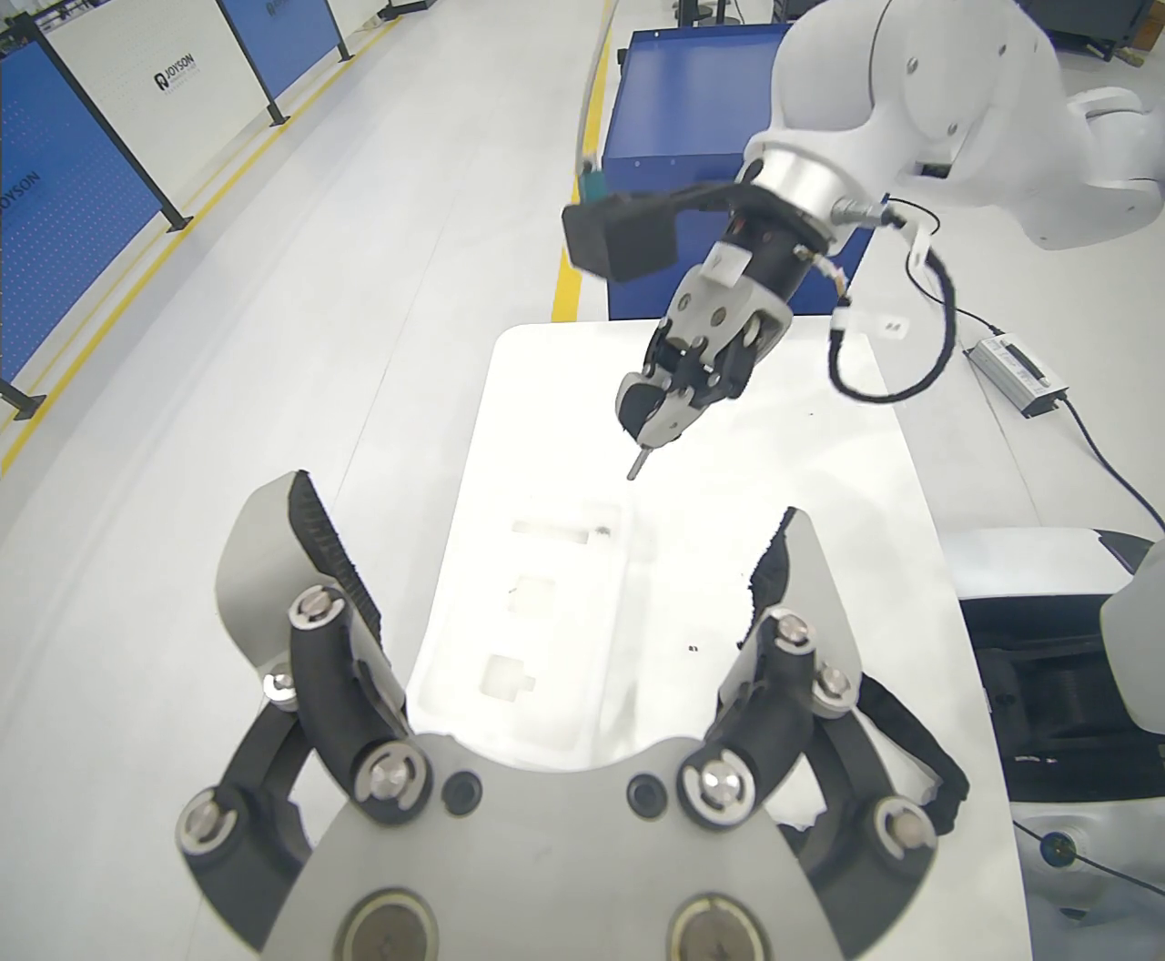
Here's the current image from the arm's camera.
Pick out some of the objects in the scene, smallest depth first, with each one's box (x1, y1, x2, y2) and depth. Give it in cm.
1. white plastic tray: [409, 494, 631, 770], 45.3 cm
2. blue metal cabinet: [603, 25, 870, 319], 68.8 cm
3. silver power adapter: [966, 334, 1068, 418], 123.7 cm

